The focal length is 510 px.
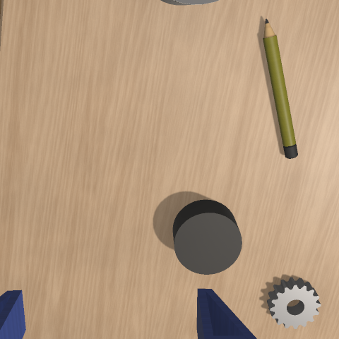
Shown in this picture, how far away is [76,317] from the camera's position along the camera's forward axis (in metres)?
0.393

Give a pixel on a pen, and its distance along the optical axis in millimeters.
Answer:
(280, 91), 336 millimeters

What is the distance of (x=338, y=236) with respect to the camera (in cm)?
37.9

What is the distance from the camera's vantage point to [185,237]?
34.8 cm

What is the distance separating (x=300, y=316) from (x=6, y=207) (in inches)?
9.21

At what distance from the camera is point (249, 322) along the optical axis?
0.400m

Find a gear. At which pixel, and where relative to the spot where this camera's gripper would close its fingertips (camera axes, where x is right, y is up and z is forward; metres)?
(295, 311), offset (0.108, -0.083, 0.293)

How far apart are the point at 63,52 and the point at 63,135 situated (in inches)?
2.20

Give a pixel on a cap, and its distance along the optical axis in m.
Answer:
[206,237], 0.349 m

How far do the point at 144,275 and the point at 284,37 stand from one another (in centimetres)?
19.9

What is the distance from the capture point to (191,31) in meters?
0.331

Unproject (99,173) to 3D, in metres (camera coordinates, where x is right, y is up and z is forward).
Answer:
(-0.050, -0.003, 0.358)

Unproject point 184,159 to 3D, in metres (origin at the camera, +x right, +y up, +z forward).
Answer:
(0.010, 0.007, 0.357)

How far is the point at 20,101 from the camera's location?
0.341 metres

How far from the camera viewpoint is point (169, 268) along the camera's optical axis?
38.3 cm

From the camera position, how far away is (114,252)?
1.238ft

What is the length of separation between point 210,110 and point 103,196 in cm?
9.8
